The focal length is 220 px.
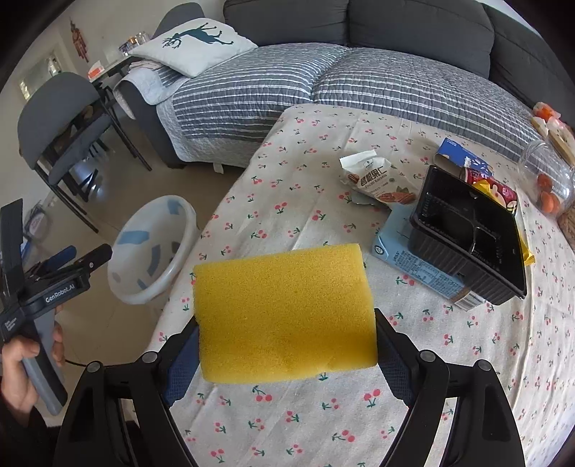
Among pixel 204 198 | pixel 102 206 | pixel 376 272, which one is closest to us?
pixel 376 272

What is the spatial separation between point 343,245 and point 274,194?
0.177m

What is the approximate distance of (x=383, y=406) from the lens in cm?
13.9

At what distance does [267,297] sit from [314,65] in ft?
1.963

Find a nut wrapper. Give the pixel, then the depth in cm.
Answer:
(373, 181), 24.0 cm

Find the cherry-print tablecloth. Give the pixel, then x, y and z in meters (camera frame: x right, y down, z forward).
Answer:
[306,200], at (0.019, -0.059, 0.247)

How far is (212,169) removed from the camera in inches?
32.65

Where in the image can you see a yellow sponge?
[283, 312]

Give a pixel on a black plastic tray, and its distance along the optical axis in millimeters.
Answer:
[467,234], 138 millimeters

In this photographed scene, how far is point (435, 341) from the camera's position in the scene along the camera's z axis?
0.509 ft

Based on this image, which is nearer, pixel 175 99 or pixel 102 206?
pixel 175 99

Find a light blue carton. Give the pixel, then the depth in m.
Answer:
[413, 266], 0.168 m

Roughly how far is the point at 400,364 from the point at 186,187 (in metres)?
0.920

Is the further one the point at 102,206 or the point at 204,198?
the point at 102,206

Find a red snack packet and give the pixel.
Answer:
(497, 189)

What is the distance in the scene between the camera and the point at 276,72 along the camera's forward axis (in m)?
0.387

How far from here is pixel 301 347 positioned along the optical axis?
9.1 centimetres

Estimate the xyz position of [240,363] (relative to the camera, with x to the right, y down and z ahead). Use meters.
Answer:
(-0.022, 0.050, 0.090)

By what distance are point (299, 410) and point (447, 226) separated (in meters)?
0.198

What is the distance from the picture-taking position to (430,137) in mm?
273

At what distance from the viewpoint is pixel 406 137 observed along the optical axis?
0.280 meters

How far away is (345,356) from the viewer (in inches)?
3.49

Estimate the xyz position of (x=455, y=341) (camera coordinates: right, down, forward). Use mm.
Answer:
(154, 82, 150)
